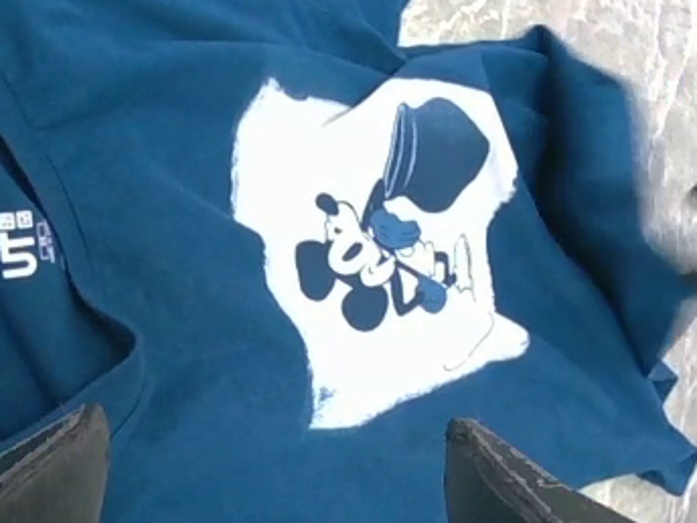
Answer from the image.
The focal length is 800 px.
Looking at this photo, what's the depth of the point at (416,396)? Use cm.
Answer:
~40.4 cm
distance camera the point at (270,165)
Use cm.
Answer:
~36.3 cm
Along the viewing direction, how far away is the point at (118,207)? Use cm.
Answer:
~29.9 cm
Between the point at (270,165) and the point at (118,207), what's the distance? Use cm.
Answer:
~8.6 cm
